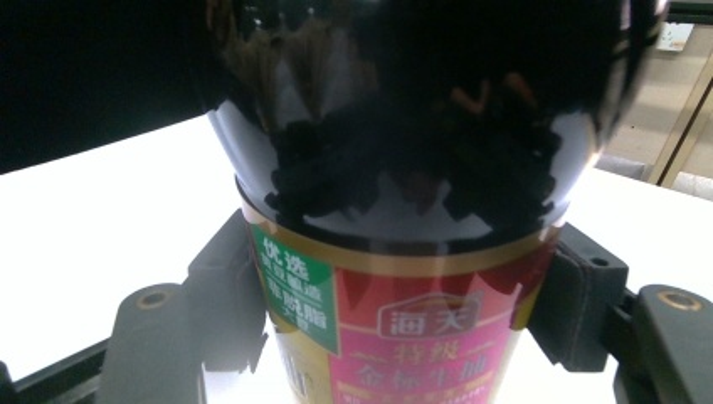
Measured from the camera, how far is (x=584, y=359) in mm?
74

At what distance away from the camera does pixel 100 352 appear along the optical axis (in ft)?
0.210

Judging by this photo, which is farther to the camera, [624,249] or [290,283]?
[624,249]

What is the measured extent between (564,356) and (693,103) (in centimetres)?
137.6

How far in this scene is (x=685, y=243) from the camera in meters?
0.238

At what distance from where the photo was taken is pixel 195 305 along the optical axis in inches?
2.75

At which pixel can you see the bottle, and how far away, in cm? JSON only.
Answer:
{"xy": [404, 169], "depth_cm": 4.5}

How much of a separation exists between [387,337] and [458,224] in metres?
0.024

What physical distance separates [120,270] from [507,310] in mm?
245

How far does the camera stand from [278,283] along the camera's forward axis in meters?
0.066

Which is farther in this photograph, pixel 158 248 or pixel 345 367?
pixel 158 248

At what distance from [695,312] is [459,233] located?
0.045m

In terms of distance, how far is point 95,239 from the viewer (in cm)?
25.7

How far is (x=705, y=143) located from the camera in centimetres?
106.3

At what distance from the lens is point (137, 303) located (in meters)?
0.064

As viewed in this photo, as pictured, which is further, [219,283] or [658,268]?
[658,268]

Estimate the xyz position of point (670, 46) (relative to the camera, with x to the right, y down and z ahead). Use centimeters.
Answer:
(86.8, -42.9, 100.4)

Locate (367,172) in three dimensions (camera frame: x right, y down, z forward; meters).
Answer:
(0.001, -0.004, 0.046)
